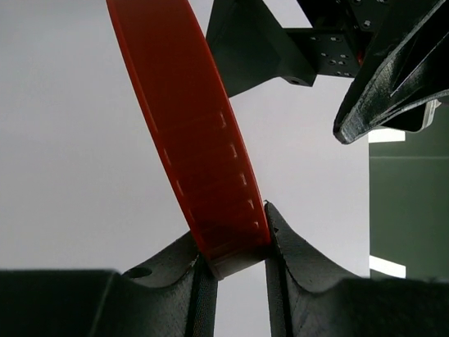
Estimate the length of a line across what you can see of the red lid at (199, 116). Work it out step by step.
True size ~ 2.1 cm
Edges: (151, 134), (230, 105)
Apparent size = sqrt((230 - 151)**2 + (134 - 105)**2) = 84 px
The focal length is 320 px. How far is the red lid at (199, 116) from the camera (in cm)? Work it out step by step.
Distance from the camera = focal length * true size / apparent size = 320 * 2.1 / 84 = 8.0 cm
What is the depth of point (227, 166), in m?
0.084
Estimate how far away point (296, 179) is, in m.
0.784
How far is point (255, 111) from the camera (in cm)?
74.8
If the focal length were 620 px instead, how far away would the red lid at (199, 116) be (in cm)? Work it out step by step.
Distance from the camera = focal length * true size / apparent size = 620 * 2.1 / 84 = 15.5 cm
